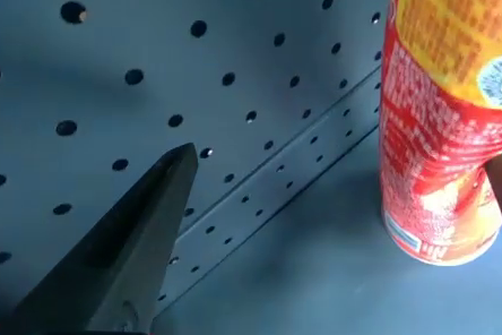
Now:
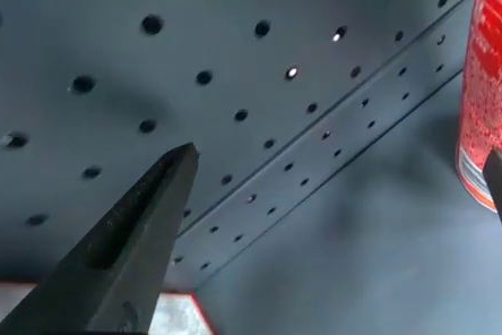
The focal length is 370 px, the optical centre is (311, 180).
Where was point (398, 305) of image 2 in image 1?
[349, 323]
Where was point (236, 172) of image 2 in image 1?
[197, 206]
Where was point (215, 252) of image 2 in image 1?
[172, 284]
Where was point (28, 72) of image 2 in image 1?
[18, 120]
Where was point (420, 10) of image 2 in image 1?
[359, 63]
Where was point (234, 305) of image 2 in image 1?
out of view
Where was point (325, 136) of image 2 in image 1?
[278, 170]
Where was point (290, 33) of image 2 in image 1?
[252, 83]
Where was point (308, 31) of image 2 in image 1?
[267, 81]
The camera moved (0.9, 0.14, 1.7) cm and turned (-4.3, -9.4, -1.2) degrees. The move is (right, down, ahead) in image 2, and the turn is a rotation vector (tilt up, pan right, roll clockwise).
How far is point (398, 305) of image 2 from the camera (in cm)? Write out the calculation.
Same point in image 1: (349, 323)
Lens distortion: small
With the camera's turn undone = (349, 323) rotated by (4.3, 9.4, 1.2) degrees = (407, 297)
Shift in x = 407 - 398 = 9 px, too small to triangulate
Depth ~ 19.0 cm
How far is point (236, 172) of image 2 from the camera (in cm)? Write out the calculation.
Same point in image 1: (197, 206)
Lens distortion: small
With the camera's turn undone = (197, 206) rotated by (4.3, 9.4, 1.2) degrees = (261, 176)
Shift in x = 261 - 236 = 25 px
Pixels from centre = 261 - 311 = -50 px
Depth = (focal length * move right - pixels from centre * move ahead) / shift = (370 * 0.9 - (-50) * 1.7) / 25 = (333 - (-85)) / 25 = 418 / 25 = 16.7 cm
